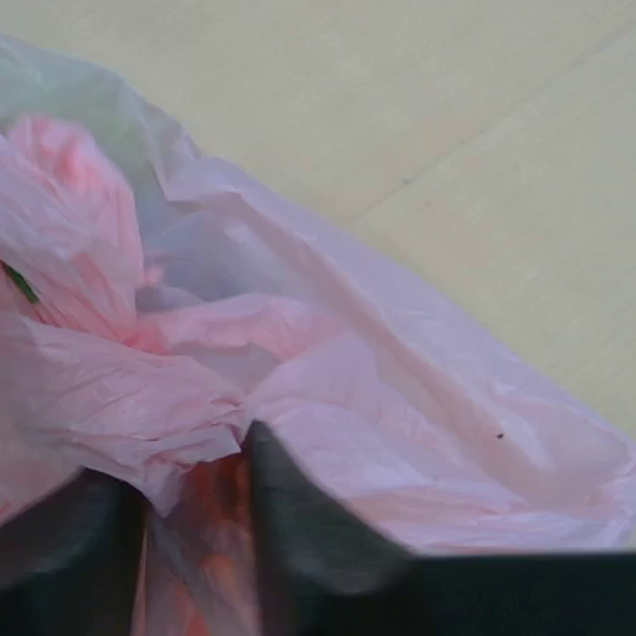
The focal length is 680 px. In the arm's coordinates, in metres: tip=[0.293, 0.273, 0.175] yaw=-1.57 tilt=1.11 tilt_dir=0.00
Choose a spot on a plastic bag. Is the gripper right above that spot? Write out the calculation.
Plastic bag: pixel (77, 241)
Going straight down, the gripper lands at: (196, 441)
Offset right in the image: about -0.022 m
Offset up in the image: about 0.036 m
Image right, in the arm's axes = (cos(yaw), sin(yaw)) = (cos(-1.57), sin(-1.57)) = (0.001, -1.000)
Image up, in the arm's axes = (-sin(yaw), cos(yaw)) = (1.000, 0.001)
Move = offset right * image right + offset up * image up = -0.022 * (0.001, -1.000) + 0.036 * (1.000, 0.001) = (0.036, 0.022) m
Goal = tip + move = (0.293, 0.273) + (0.036, 0.022) = (0.329, 0.295) m
Length of the move = sqrt(0.036^2 + 0.022^2) = 0.042 m
Lined up (within 0.02 m)? 0.042 >= 0.02, so no
